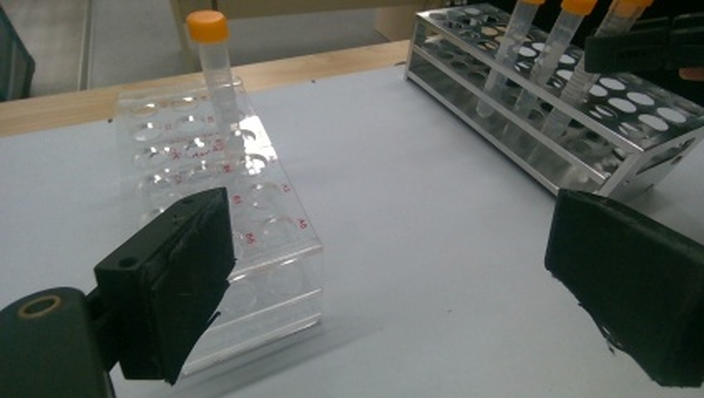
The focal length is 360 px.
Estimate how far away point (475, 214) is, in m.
0.275
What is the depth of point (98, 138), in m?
0.304
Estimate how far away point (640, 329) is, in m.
0.070
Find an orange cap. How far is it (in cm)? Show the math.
Location: (206, 22)
Edge pixels: (188, 26), (226, 26)
Span in the image = 226 - 188 = 38 px
Physical span: about 2.0 cm
Depth = focal length * physical span / span in the image = 360 * 2.0 / 38 = 18.9 cm
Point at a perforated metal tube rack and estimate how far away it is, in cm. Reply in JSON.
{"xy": [635, 130], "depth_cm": 23.7}
